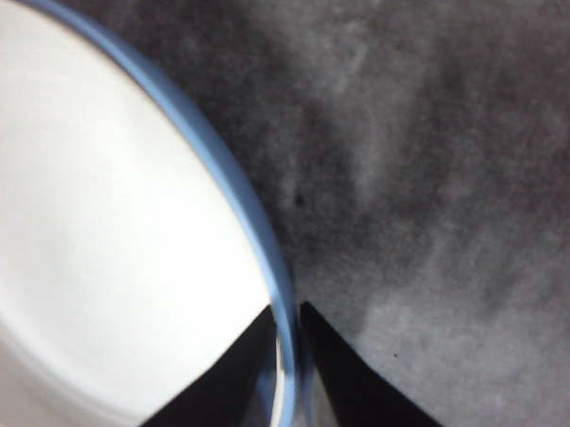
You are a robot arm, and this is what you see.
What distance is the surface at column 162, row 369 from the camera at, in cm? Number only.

17.7

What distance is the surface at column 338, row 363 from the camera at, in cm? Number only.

8.7

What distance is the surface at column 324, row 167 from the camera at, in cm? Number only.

11.9

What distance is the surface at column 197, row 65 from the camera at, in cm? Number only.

12.5

